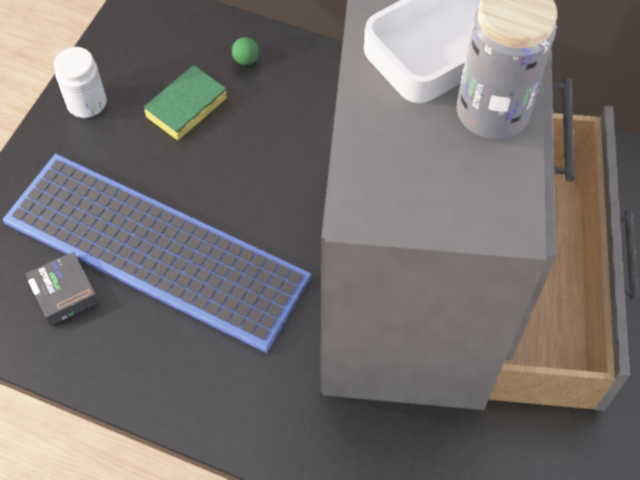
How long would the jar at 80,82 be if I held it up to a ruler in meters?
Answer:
roughly 0.11 m
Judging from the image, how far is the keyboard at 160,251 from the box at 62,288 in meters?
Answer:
roughly 0.14 m
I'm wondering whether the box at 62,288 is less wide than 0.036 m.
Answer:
no
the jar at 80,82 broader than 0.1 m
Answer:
no
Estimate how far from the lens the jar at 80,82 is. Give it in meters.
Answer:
roughly 1.46 m
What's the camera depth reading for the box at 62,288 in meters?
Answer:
roughly 1.35 m
